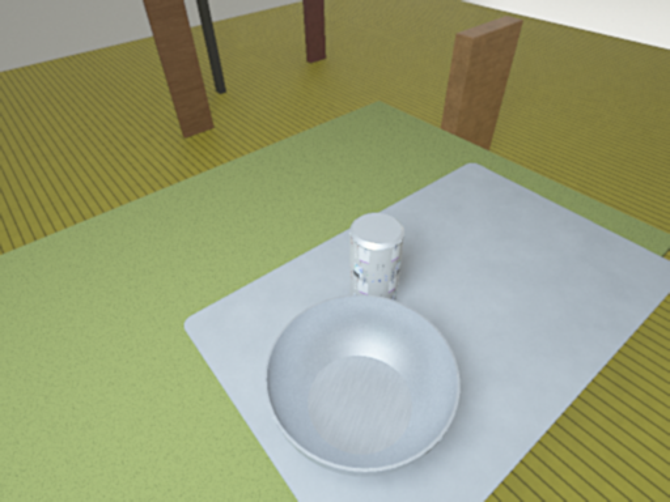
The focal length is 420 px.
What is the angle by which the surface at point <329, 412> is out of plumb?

About 90 degrees

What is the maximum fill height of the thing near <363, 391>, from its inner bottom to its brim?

About 6.8 cm

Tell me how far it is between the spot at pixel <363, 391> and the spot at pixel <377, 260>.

About 15.2 cm

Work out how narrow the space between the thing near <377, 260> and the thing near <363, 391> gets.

About 3.3 cm

